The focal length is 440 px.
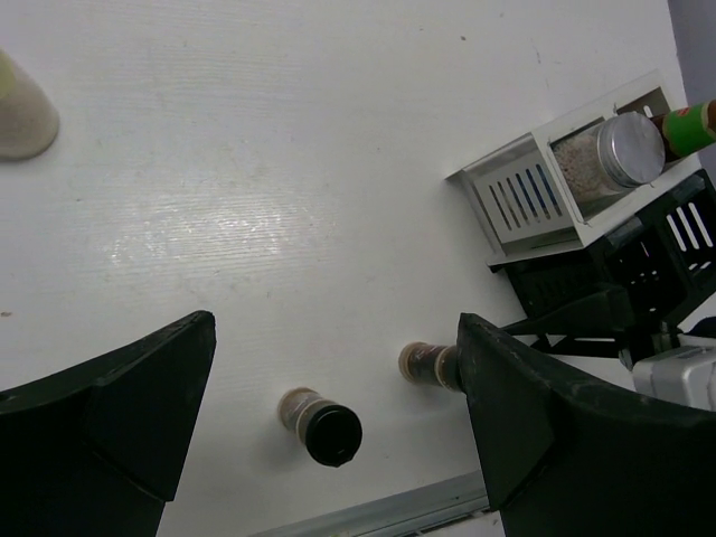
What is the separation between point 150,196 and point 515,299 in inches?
15.27

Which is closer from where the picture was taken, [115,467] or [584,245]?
[115,467]

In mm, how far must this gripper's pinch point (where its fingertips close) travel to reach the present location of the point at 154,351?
60

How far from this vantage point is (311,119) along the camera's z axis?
0.43 m

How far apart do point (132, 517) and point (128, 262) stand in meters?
0.31

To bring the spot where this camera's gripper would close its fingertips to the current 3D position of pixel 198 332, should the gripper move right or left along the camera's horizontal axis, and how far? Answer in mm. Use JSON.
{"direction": "left", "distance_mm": 41}

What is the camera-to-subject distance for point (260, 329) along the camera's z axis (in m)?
0.39

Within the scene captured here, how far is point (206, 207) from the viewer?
389 millimetres

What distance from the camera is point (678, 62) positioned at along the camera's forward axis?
0.65 metres

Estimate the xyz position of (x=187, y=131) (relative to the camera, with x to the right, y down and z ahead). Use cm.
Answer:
(-14.5, -12.6, 39.1)

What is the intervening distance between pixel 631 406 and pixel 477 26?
56.0 centimetres

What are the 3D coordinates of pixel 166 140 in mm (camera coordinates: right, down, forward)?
(-161, -116, 384)

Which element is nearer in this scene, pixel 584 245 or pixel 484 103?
pixel 584 245

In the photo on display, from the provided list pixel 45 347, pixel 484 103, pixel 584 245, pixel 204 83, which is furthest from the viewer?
pixel 484 103

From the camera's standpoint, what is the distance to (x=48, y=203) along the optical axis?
0.35 meters

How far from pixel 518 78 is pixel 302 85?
277 mm

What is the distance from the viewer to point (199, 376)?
0.450 ft

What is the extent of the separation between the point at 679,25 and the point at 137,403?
3.010 ft

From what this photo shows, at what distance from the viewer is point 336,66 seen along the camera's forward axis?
44.9cm

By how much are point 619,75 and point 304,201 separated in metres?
0.49

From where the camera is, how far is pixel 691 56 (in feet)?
2.23

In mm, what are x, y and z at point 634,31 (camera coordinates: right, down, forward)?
(408, -345, 621)

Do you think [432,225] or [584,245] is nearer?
[584,245]

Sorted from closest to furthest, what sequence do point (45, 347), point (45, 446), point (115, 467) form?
1. point (45, 446)
2. point (115, 467)
3. point (45, 347)

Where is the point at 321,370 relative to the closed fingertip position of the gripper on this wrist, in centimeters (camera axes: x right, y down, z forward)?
(-2.1, 7.4, 25.9)

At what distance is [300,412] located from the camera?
1.106 ft

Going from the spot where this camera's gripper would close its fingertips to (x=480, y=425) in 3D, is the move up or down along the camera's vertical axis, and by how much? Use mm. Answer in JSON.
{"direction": "down", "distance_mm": 26}
